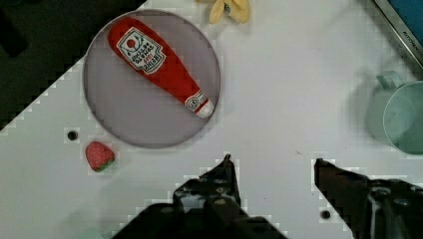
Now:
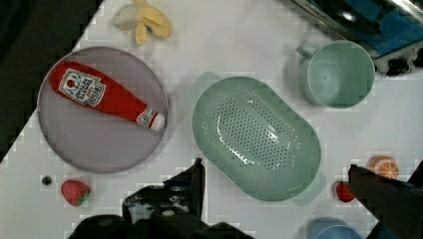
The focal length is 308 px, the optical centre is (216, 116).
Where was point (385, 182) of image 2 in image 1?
on the gripper
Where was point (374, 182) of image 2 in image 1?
on the gripper
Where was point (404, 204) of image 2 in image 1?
on the gripper
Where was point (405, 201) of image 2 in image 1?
on the gripper
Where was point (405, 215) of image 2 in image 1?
on the gripper
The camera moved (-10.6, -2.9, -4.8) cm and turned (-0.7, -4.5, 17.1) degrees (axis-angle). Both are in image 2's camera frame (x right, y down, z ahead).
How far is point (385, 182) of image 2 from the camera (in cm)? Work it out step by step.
Match in image 1: it moves with the camera, so can't triangulate
Depth by eye ≈ 13.9 cm
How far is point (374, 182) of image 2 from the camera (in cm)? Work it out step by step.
Match in image 1: it moves with the camera, so can't triangulate
Depth by eye ≈ 14.7 cm
